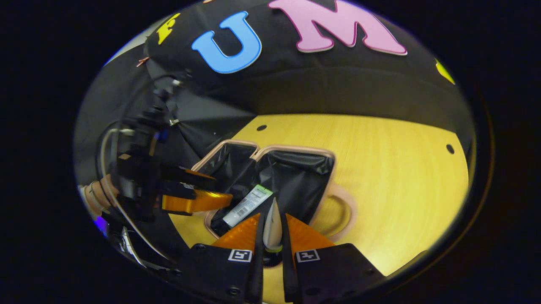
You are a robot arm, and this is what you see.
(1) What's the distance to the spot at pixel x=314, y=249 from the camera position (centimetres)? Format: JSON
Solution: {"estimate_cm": 6.2}
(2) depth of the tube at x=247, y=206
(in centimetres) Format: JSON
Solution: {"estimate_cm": 32.6}
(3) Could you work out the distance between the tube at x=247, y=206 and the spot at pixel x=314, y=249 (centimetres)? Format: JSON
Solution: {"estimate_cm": 29.0}
